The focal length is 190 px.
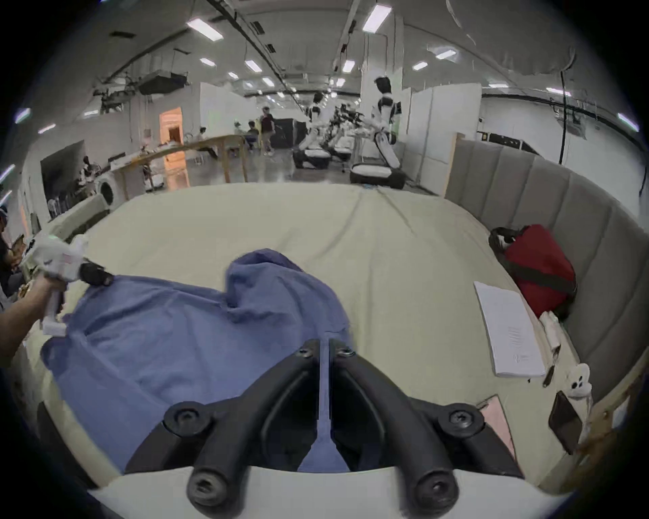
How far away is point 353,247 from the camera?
1.353 ft

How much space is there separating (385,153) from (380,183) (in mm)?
403

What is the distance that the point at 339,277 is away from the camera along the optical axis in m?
0.334

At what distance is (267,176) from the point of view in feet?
9.692

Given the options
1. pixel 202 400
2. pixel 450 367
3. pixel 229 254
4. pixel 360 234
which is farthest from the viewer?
pixel 360 234

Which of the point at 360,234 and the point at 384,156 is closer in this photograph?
the point at 360,234

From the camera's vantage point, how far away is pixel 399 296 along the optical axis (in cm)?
30.1

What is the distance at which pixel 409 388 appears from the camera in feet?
0.587

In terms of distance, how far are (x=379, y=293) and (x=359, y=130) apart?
146.79 inches

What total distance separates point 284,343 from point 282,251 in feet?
0.782

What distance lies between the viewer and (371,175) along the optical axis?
2.052 m

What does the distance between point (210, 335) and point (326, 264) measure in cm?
23.3

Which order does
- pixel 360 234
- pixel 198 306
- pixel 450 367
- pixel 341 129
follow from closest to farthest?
pixel 450 367, pixel 198 306, pixel 360 234, pixel 341 129

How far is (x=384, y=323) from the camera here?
258mm

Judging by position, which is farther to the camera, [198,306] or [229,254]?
[229,254]

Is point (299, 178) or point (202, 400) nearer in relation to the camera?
point (202, 400)

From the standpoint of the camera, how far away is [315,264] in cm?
36.0

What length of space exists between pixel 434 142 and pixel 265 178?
2712 mm

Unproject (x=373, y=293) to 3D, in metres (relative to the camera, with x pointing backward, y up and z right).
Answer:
(-0.305, -0.055, 0.080)

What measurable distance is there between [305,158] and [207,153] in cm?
428.7

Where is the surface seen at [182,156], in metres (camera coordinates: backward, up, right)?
(-4.942, 3.697, -5.075)

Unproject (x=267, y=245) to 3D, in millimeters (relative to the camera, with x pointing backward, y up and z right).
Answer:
(-403, 30, -124)

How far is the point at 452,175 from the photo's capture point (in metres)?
0.763
